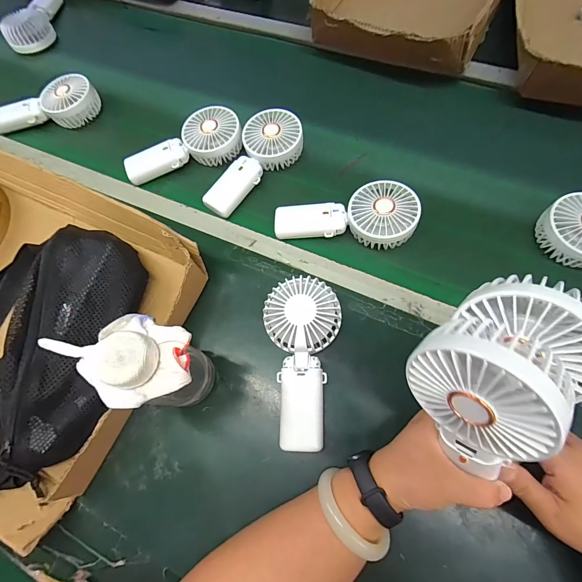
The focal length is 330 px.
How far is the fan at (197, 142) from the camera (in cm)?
50.8
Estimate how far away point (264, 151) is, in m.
0.457
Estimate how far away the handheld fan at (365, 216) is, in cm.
44.3
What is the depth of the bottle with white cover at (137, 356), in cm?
30.9
